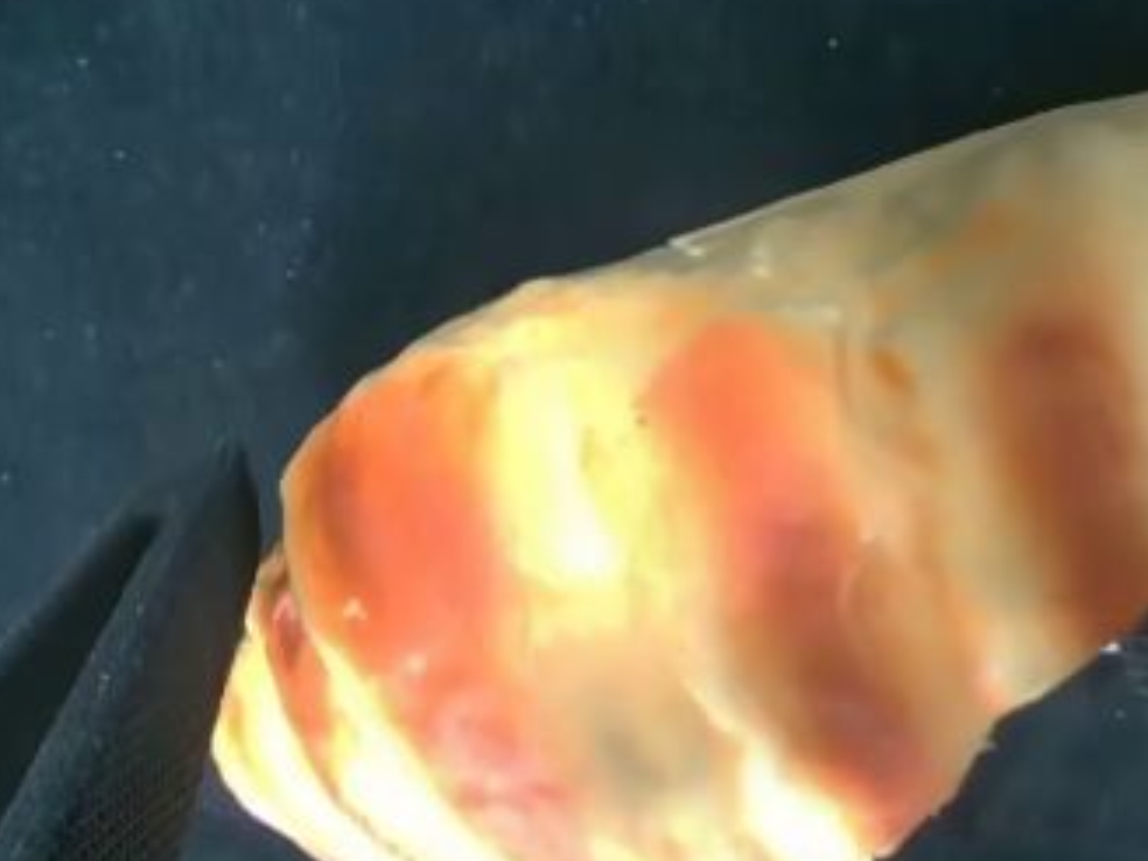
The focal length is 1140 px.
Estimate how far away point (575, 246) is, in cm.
11.3
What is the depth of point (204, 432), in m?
0.134
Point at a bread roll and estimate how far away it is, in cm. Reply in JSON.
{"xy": [880, 519], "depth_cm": 8.7}
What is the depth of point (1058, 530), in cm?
8.7
